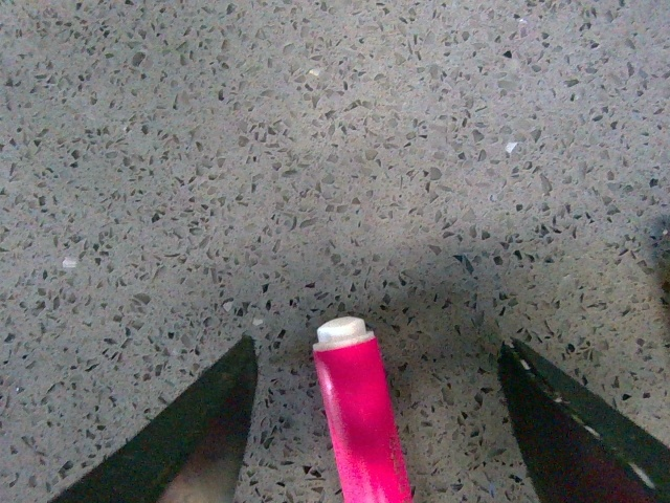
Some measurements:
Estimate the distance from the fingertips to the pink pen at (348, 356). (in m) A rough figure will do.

About 0.01 m.

